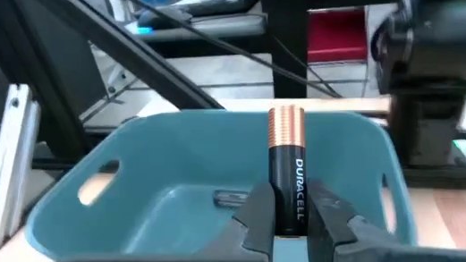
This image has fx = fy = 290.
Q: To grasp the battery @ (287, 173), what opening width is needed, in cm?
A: 1.3 cm
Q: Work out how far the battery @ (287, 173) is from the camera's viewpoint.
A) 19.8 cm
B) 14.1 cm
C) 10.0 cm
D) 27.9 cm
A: C
